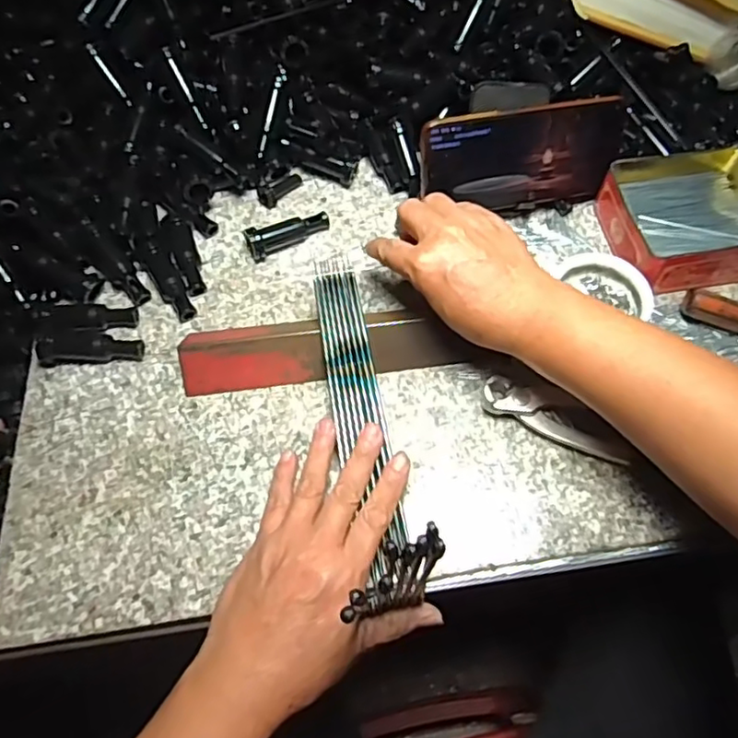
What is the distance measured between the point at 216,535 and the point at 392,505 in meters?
0.11

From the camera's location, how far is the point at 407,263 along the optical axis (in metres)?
0.39

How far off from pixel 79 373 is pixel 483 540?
0.30 meters

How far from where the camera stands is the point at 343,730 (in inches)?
20.54

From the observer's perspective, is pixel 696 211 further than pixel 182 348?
Yes

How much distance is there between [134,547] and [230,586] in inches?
2.87

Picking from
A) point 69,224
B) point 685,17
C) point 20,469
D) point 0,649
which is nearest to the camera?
point 0,649

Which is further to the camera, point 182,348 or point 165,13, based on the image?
point 165,13

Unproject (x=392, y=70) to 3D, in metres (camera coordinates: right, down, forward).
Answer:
(0.019, -0.242, 0.488)

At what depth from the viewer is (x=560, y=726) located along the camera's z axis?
1.542ft

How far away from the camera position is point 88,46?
0.49 metres

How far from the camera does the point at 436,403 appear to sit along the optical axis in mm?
434

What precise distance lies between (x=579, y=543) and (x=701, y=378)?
133 millimetres

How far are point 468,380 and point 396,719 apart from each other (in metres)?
0.69

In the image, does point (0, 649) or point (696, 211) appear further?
point (696, 211)

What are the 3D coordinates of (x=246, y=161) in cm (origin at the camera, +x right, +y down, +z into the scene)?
(-9.8, -17.0, 50.4)

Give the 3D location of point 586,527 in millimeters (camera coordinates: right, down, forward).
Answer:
(139, 100, 393)

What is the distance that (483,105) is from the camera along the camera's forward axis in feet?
1.43

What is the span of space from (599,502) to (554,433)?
0.170 ft

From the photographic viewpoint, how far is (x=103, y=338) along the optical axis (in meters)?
0.45

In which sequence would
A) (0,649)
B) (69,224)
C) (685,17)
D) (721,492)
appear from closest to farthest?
(721,492), (0,649), (69,224), (685,17)

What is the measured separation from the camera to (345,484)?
38.2 cm

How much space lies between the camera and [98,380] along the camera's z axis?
45.2 centimetres
